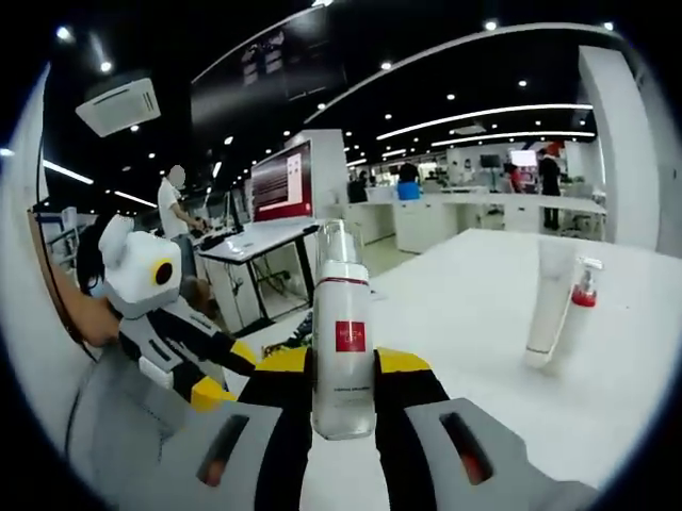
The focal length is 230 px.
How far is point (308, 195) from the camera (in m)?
0.589
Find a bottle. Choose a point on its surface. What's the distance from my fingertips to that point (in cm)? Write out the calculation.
Where the fingertips would meet: at (361, 343), depth ≈ 12.8 cm
Bottle: at (344, 415), depth ≈ 8.2 cm
Forward = object depth - fingertip depth = 8.2 - 12.8 = -4.6 cm
Right of the fingertips ≈ -1.1 cm
Down from the fingertips ≈ 2.0 cm
Total distance = √(forward² + right² + down²) = √((-4.6)² + (-1.1)² + 2.0²) = 5.1 cm
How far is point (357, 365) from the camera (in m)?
0.095
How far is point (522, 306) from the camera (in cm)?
34.0
